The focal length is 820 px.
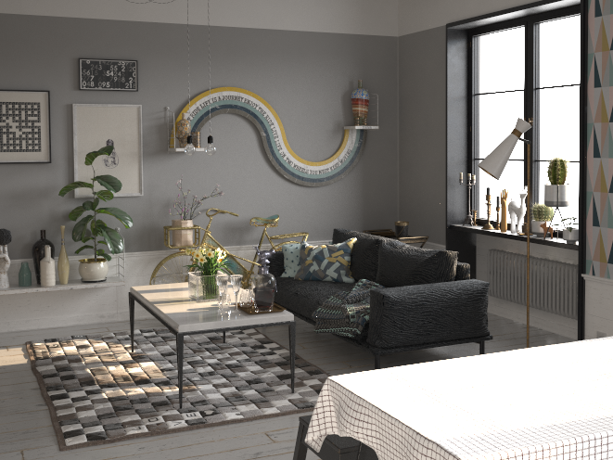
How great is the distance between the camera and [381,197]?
27.2ft

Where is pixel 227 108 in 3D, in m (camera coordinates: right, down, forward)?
(-0.72, -1.11, 7.53)

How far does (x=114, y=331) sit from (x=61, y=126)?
178cm

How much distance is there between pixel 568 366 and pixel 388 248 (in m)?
3.61

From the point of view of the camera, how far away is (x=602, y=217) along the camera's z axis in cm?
566

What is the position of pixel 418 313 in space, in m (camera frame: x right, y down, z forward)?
(0.73, 0.55, 5.36)

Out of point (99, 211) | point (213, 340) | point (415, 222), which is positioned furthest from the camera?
point (415, 222)

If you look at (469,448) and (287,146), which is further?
(287,146)

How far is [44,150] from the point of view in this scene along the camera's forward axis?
22.9ft

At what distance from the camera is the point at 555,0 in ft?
19.4

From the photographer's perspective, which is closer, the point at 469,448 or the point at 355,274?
the point at 469,448

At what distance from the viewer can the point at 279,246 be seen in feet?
25.2

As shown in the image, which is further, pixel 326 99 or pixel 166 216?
pixel 326 99

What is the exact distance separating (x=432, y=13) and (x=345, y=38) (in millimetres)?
911

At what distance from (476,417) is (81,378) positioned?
3.78m

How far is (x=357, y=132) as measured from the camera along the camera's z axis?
8.07 metres

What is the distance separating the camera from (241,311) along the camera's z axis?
16.9 ft

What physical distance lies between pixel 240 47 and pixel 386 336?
3444mm

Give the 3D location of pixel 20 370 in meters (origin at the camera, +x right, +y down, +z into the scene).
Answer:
(-1.95, 0.96, 5.81)

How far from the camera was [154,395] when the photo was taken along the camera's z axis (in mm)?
5104

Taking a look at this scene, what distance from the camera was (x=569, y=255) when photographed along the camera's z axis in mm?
6409

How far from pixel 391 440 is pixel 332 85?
5987 millimetres

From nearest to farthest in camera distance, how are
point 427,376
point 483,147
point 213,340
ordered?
point 427,376 < point 213,340 < point 483,147
